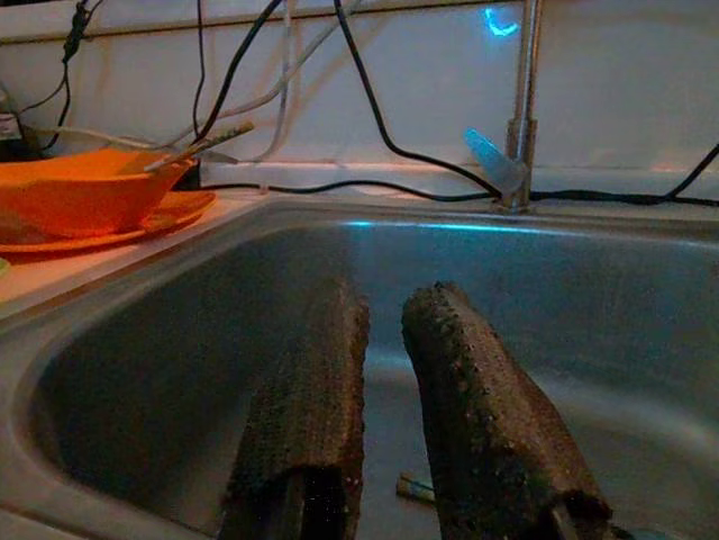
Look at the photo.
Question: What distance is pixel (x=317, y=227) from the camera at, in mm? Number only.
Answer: 446

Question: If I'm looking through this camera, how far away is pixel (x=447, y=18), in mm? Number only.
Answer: 443

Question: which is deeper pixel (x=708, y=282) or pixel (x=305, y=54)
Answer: pixel (x=305, y=54)

